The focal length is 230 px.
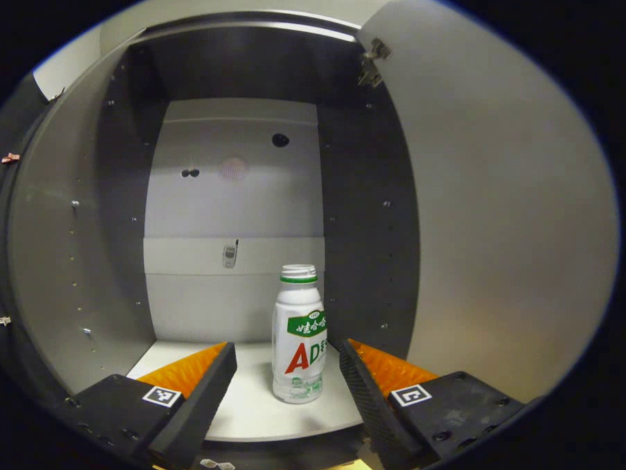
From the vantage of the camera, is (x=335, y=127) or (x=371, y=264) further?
(x=335, y=127)

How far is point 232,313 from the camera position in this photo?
37.7 centimetres

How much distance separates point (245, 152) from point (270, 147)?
5.3 cm

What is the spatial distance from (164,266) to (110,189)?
7.68 inches

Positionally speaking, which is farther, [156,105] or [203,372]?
[156,105]

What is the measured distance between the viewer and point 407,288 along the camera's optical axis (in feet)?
0.654

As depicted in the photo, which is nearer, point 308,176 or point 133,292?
point 133,292

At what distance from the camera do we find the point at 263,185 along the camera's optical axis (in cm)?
40.6

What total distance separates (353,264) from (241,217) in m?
0.221

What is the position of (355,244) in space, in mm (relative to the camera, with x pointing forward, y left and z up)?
(312, -61, -15)

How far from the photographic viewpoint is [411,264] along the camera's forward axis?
195mm

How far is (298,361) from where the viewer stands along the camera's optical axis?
0.202m

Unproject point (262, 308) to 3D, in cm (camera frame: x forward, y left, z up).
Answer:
(39.1, 9.4, -15.9)

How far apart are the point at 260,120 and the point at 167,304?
47.4cm

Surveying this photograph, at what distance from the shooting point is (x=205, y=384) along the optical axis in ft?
0.248

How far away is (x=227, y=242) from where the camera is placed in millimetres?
375

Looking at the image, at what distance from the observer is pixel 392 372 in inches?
3.55
